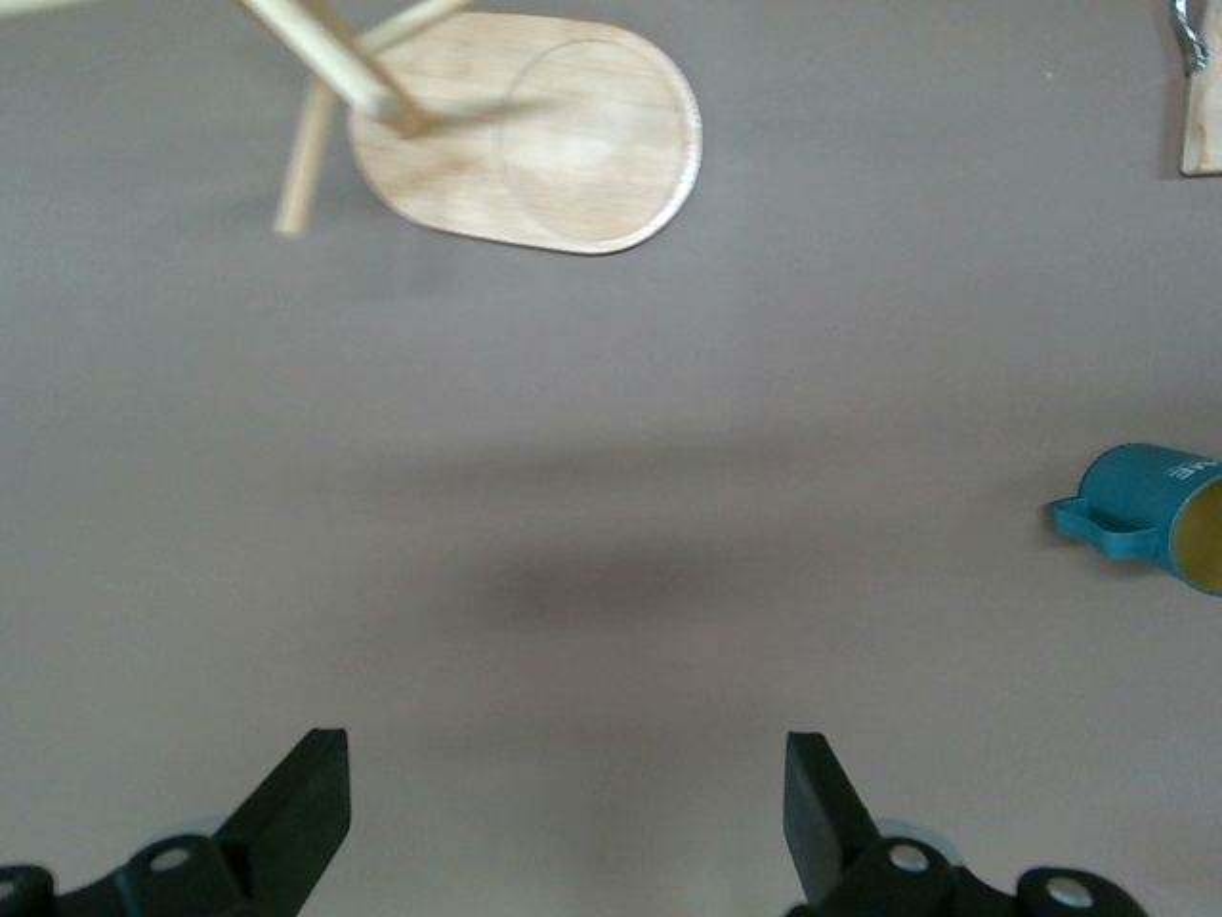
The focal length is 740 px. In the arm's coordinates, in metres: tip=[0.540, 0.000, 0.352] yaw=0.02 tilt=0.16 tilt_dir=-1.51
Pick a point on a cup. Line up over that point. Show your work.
Cup: at (1148, 505)
Where the gripper would land: (596, 430)
Offset right in the picture ≈ 0.341 m
Offset up in the picture ≈ -0.043 m
Picture right, in the arm's axes = (cos(yaw), sin(yaw)) = (cos(0.02), sin(0.02)) = (1.000, 0.020)
Picture up, in the arm's axes = (-sin(yaw), cos(yaw)) = (-0.020, 1.000)
Move = offset right * picture right + offset up * picture up = 0.341 * (1.000, 0.020) + (-0.043) * (-0.020, 1.000) = (0.342, -0.036) m
New position = tip + move = (0.540, 0.000) + (0.342, -0.036) = (0.882, -0.036) m
Length of the move = sqrt(0.342^2 + (-0.036)^2) = 0.344 m
Lined up already (within 0.02 m)? 0.344 >= 0.02, so no
